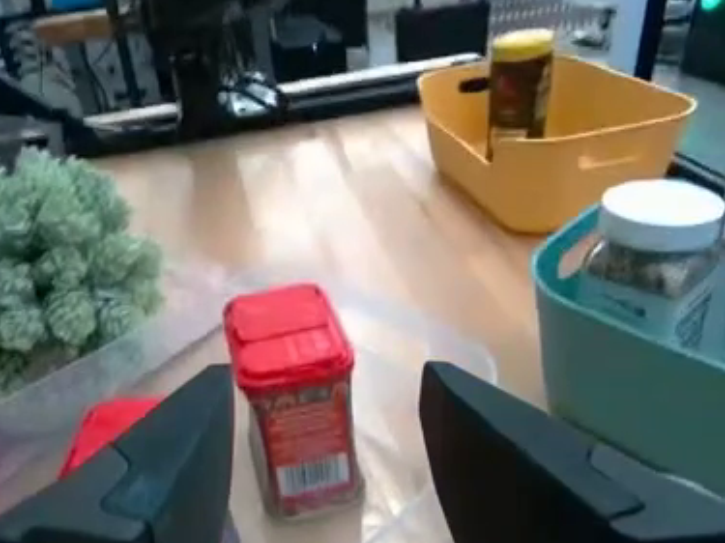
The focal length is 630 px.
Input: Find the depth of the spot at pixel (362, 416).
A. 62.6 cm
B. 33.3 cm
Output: B.
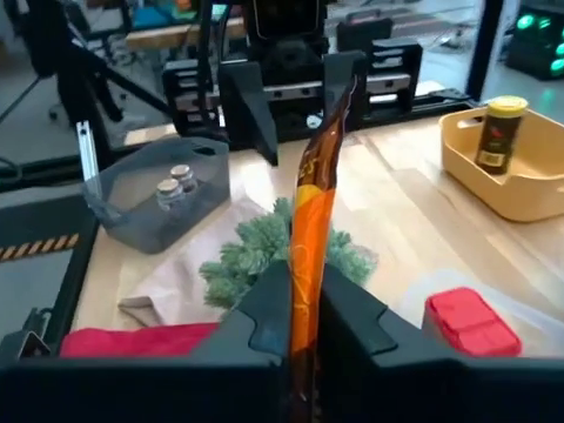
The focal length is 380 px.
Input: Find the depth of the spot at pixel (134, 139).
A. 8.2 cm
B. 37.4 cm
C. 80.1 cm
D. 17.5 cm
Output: C.
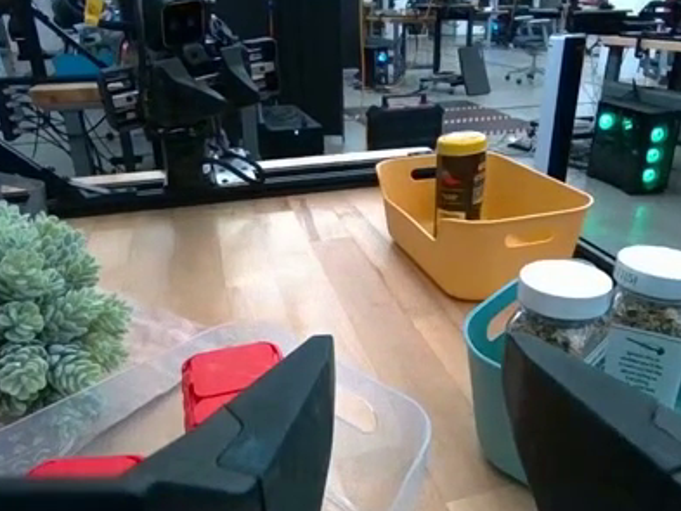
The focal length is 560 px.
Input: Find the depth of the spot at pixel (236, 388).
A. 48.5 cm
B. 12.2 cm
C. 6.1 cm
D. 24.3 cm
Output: D.
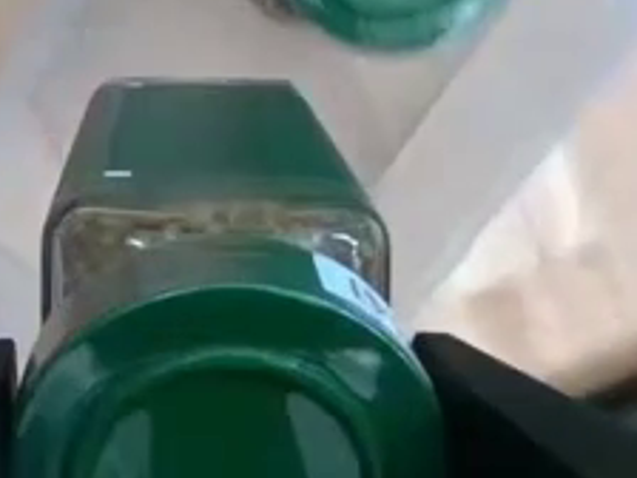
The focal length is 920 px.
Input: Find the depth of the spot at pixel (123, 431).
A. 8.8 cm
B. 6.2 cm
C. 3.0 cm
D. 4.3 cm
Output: A.
